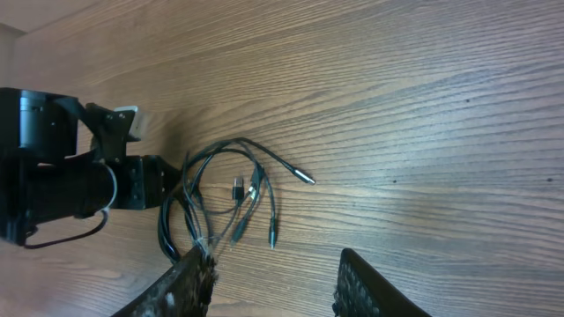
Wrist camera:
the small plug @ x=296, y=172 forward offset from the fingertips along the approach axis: 25.5 cm
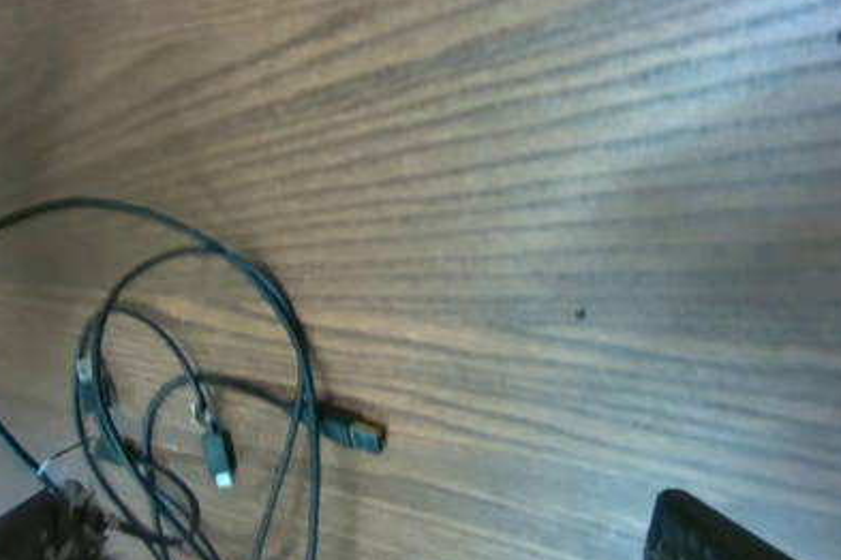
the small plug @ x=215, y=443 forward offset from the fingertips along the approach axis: 20.3 cm
